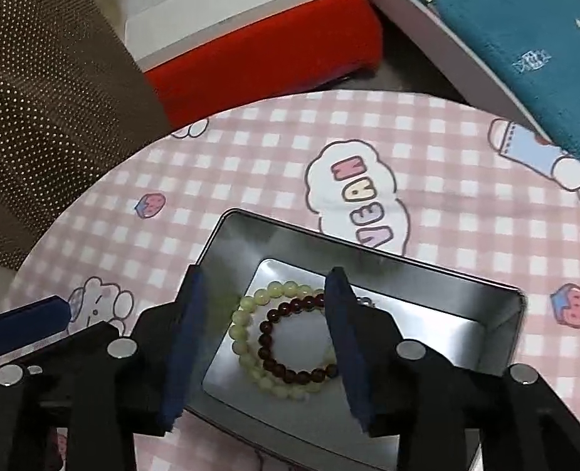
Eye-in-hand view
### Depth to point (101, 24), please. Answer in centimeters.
72.6 cm or so.

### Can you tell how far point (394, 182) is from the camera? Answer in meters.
Looks like 0.247 m.

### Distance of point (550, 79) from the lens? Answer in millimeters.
Approximately 564 mm.

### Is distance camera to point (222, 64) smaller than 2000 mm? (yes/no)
Yes.

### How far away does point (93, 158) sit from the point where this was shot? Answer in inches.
It's roughly 22.8 in from the lens.

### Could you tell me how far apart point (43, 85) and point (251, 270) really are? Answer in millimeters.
roughly 551 mm

